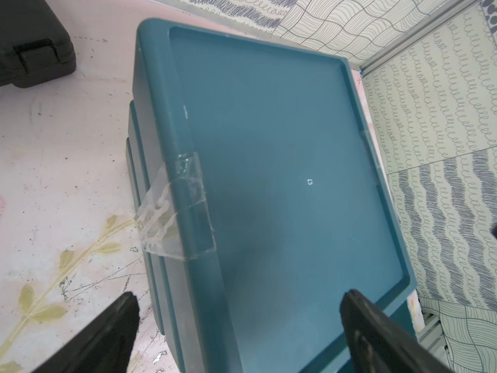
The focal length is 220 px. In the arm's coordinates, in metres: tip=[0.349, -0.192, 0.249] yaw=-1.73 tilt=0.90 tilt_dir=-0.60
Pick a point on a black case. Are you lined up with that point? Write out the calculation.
Black case: pixel (4, 30)
Where the gripper would land, going straight down: (230, 299)
Offset right in the image ≈ -0.181 m
Offset up in the image ≈ 0.217 m
Image right, in the arm's axes = (cos(yaw), sin(yaw)) = (cos(-1.73), sin(-1.73)) = (-0.159, -0.987)
Image up, in the arm's axes = (-sin(yaw), cos(yaw)) = (0.987, -0.159)
Move = offset right * image right + offset up * image up = -0.181 * (-0.159, -0.987) + 0.217 * (0.987, -0.159) = (0.243, 0.144) m
Goal = tip + move = (0.349, -0.192) + (0.243, 0.144) = (0.592, -0.048) m
Length of the move = sqrt(0.243^2 + 0.144^2) = 0.282 m
Lined up (within 0.02 m)? 0.282 >= 0.02, so no
